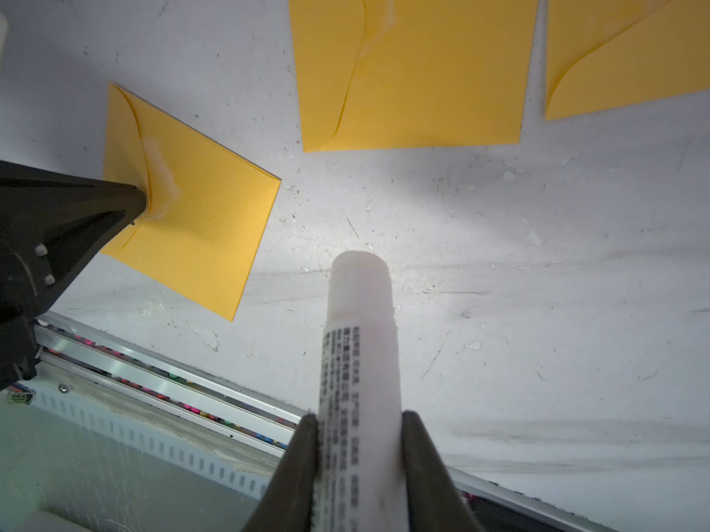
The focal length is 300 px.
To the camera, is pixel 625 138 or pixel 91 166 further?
pixel 91 166

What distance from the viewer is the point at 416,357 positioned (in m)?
0.206

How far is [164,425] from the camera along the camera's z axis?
0.287m

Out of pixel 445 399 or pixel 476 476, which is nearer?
pixel 445 399

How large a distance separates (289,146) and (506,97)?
0.112 m

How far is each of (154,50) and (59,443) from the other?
0.411 meters

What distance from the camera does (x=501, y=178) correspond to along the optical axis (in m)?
0.153

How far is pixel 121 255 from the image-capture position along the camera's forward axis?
0.219 metres

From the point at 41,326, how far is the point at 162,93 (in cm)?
24.4

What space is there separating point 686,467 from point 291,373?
0.278 m

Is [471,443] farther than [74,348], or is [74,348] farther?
[74,348]

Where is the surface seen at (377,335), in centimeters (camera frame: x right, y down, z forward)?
(0.7, 1.9, 9.0)

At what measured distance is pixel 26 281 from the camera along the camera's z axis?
11.9 cm

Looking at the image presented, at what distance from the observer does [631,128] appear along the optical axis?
135mm

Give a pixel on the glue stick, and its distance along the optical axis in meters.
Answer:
[362, 359], 0.085 meters

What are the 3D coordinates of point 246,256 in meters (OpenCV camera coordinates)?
(-0.071, -0.006, 0.198)

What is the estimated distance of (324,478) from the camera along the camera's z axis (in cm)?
7.1

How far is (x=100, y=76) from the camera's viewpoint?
17.1cm
